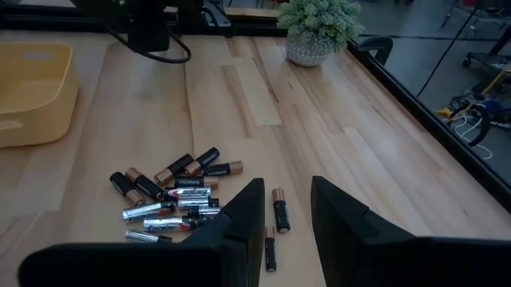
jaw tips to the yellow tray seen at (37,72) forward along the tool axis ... 28.9 cm
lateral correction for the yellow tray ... 32.9 cm to the left
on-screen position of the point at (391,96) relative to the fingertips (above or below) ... above
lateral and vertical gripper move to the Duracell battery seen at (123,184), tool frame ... 15.4 cm to the left, 8.0 cm down
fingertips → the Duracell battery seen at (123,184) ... 22.7 cm
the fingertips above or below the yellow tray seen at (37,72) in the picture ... below
